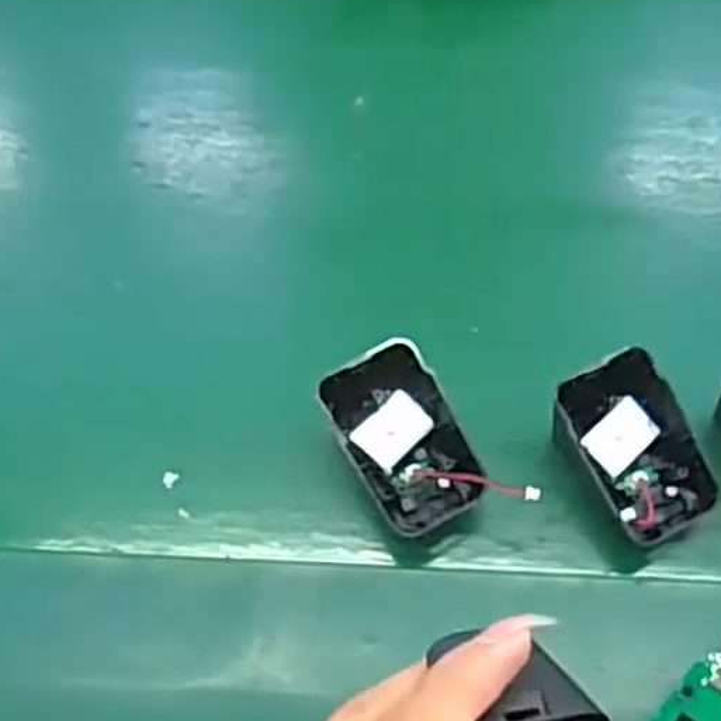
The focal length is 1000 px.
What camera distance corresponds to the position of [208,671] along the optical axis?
1.162 feet

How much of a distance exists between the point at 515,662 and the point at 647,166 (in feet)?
1.765

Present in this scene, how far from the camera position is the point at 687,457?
373 mm

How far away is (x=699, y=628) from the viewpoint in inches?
13.61

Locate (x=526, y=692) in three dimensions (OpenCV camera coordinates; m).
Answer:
(0.040, 0.080, 0.233)

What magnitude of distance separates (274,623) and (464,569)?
74 mm

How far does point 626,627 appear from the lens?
0.351 m

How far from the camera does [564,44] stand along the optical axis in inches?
26.23

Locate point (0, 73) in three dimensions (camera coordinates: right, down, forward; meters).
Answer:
(-0.185, -0.146, 0.555)

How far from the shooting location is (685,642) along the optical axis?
0.343 metres

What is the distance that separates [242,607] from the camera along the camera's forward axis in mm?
370

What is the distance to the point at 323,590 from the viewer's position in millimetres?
370

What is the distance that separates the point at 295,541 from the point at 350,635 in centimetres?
4.7

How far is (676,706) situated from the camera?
0.326 m

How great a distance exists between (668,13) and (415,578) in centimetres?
47.2

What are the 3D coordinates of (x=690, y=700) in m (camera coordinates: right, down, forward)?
(0.113, 0.116, 0.326)
